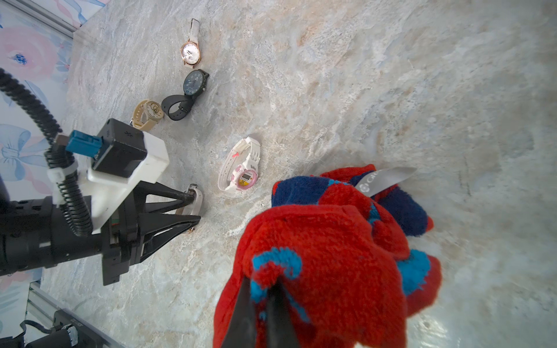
Comparing the beige watch at column 150, row 111 with the point at column 166, row 209, the nearer to the camera is the point at column 166, row 209.
From the camera, the rose-gold watch at column 190, row 54 is more distant than the point at column 242, row 152 by 48mm.
As for the point at column 148, row 145 and the black watch at column 194, row 82, the farther away is the black watch at column 194, row 82.
For the point at column 130, row 19 versus the point at column 410, row 134, closer to the camera is the point at column 410, row 134.
In this image, the depth of the point at column 205, row 86 is roughly 298mm.
In camera coordinates, the point at column 420, row 232 has a depth of 152mm.
